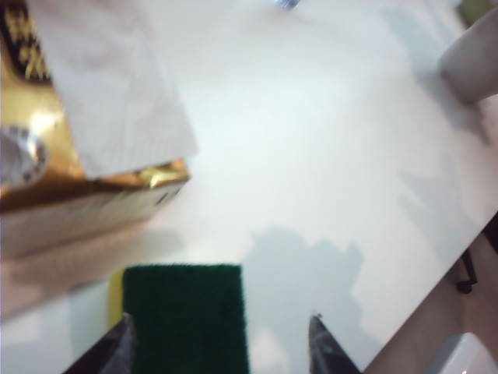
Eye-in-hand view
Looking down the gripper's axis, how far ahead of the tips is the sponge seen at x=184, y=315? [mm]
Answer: About 60 mm, forward only.
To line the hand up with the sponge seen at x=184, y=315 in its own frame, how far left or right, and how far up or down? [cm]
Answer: The gripper should go 3 cm to the left and 6 cm down.
